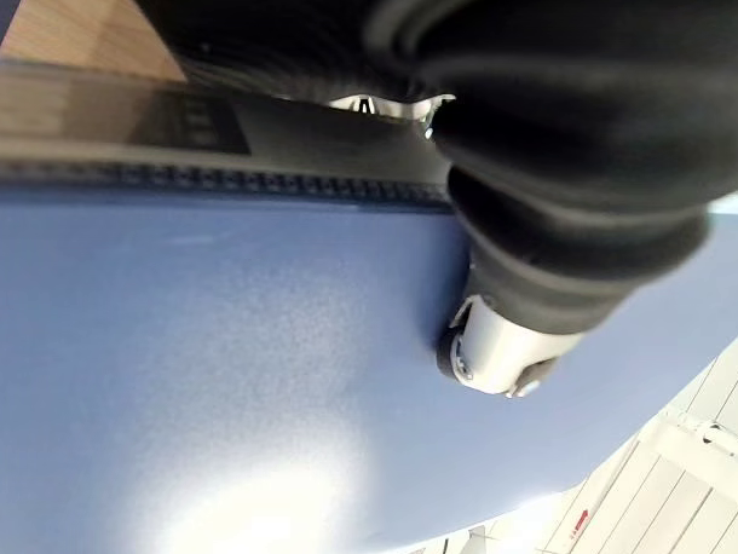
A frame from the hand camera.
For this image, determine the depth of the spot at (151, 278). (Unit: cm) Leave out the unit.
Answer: 6.6
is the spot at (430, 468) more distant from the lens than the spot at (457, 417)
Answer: yes
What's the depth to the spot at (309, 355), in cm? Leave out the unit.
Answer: 8.7
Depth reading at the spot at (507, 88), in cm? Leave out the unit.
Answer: 5.2
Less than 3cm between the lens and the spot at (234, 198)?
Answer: no
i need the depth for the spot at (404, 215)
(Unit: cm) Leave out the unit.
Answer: 7.3
